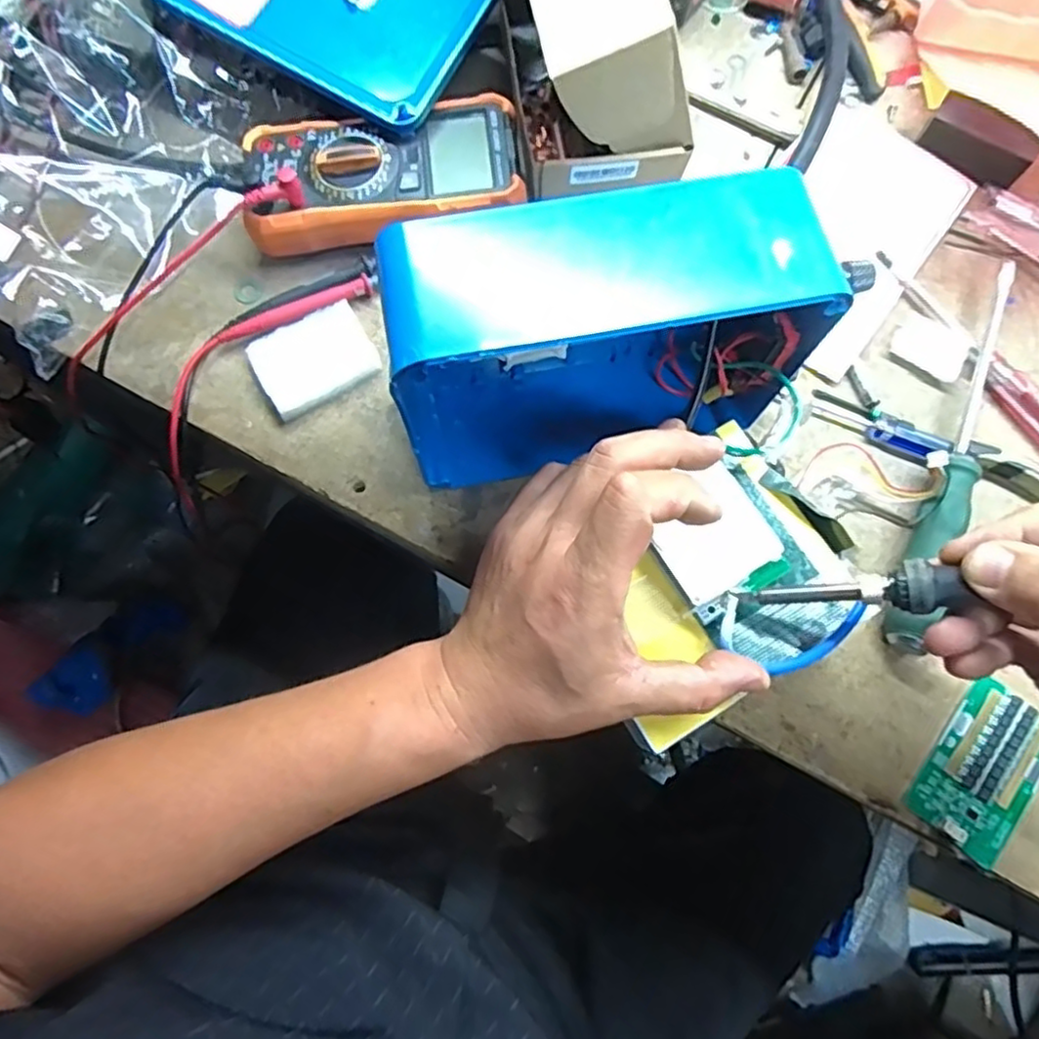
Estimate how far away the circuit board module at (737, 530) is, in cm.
32.4
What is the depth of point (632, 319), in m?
0.31
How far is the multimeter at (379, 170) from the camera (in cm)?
41.7
